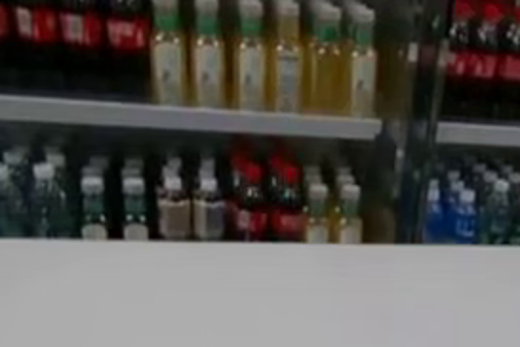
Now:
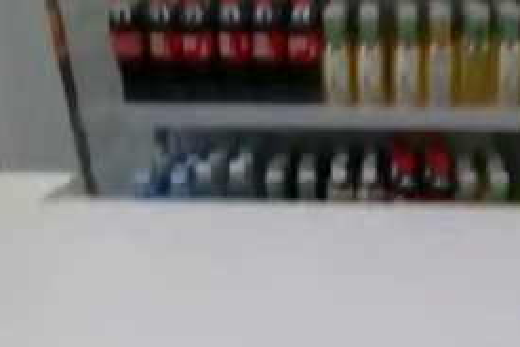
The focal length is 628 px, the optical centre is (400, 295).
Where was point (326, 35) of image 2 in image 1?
[156, 22]
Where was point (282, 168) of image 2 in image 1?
[102, 174]
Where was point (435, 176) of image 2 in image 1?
[282, 187]
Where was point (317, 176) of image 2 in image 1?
[145, 184]
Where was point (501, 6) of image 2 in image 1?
[353, 8]
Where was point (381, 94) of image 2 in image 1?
[222, 94]
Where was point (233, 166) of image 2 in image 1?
[38, 169]
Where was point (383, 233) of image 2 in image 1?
[276, 282]
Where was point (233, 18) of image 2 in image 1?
out of view
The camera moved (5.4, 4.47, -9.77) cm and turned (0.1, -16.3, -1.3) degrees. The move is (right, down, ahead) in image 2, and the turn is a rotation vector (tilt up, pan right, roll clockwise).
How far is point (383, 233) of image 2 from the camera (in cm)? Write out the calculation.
Same point in image 1: (276, 282)
Lens distortion: small
With the camera's turn undone = (276, 282) rotated by (-0.1, 16.3, 1.3) degrees = (457, 283)
Disparity in x = 457 - 383 = 74 px
Pixels from centre = 457 - 400 = 57 px
Depth = (focal length * move right - pixels from centre * move ahead) / disparity = (628 * 5.4 - 57 * (-9.77)) / 74 = (3391.2 - (-556.89)) / 74 = 3948.09 / 74 = 53.4 cm
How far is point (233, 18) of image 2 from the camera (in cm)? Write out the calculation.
Same point in image 1: out of view, so can't triangulate
Depth ~ 121.4 cm
